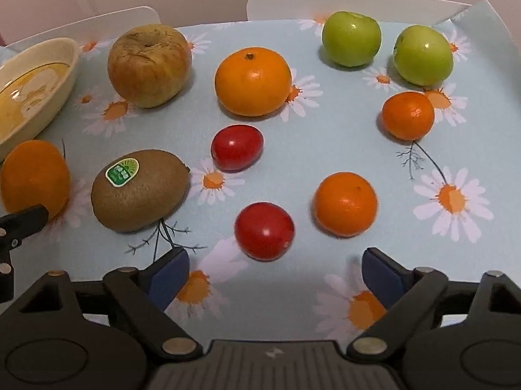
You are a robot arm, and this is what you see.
> If two balls were rolled at equal speed straight from the camera, one to the smaller orange at (345,203) and one to the apple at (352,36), which object would be hit later, the smaller orange at (345,203) or the apple?
the apple
> If this photo were cropped to just its right half, would most of the apple survive the crop?
yes
